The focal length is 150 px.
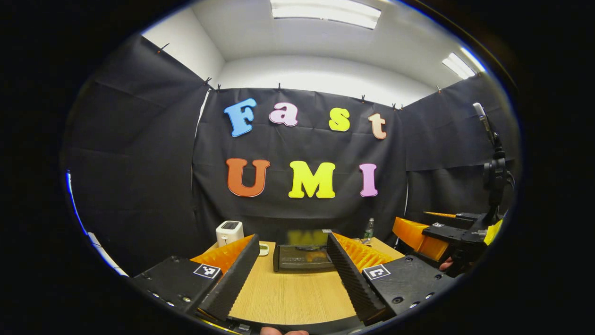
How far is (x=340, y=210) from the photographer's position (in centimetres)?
104.4

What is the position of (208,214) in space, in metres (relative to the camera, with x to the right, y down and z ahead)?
(-0.641, 0.382, 0.906)

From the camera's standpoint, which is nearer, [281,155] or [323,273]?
[323,273]

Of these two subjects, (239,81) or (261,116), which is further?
(239,81)

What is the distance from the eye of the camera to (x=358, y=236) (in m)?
1.034

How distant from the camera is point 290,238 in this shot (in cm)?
60.1

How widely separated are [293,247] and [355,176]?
78.3 cm

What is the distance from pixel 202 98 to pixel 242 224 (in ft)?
3.783

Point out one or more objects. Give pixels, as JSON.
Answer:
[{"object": "phone", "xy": [480, 110]}]

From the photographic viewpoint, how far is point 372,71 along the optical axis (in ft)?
4.153

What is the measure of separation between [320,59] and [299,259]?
2.166 metres

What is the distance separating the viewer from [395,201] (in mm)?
1081

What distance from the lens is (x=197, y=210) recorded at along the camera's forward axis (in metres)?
0.876

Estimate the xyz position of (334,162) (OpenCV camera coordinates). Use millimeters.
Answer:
(270, -44, 1091)

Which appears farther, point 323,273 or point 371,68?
point 371,68

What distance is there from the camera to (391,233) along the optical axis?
104.8cm

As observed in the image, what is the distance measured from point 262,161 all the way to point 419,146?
4.137 feet

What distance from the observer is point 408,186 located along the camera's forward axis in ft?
3.490
